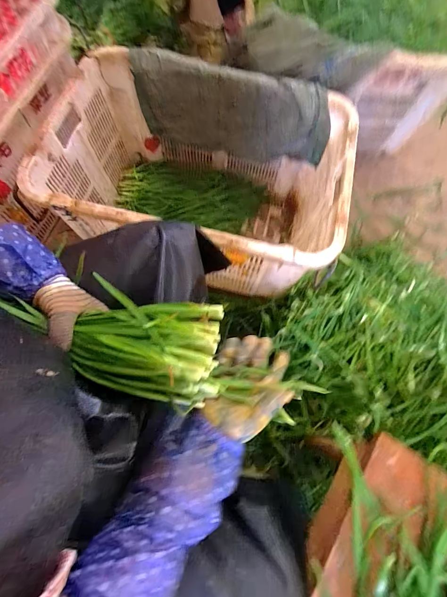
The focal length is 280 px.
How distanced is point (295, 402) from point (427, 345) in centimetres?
32.3

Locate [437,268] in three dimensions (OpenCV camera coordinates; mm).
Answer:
(700, -98, 918)

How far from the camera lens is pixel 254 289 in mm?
782

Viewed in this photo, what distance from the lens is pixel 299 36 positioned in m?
0.677

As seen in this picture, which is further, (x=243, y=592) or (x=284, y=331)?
(x=284, y=331)

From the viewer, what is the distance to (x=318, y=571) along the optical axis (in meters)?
0.343

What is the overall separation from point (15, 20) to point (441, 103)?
1.097 metres

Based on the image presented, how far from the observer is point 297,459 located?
2.358ft

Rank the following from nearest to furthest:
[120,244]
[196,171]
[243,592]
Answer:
[243,592] < [120,244] < [196,171]

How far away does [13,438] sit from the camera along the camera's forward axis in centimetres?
19.8

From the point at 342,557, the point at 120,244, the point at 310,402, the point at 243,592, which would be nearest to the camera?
the point at 243,592

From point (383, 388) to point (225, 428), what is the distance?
0.453m

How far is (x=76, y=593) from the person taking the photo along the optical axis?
241 mm

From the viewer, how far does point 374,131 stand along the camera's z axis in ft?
2.995

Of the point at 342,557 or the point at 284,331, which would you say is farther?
the point at 284,331

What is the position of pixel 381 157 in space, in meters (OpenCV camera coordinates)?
(0.566, -0.505, 1.007)

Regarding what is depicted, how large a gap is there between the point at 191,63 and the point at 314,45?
0.307 m

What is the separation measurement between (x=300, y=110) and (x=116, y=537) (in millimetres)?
857

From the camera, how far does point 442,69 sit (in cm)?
73.1

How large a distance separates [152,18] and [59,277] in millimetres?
1159

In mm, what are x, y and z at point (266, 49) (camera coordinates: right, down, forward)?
(112, -648, 731)

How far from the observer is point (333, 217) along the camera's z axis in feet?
1.945
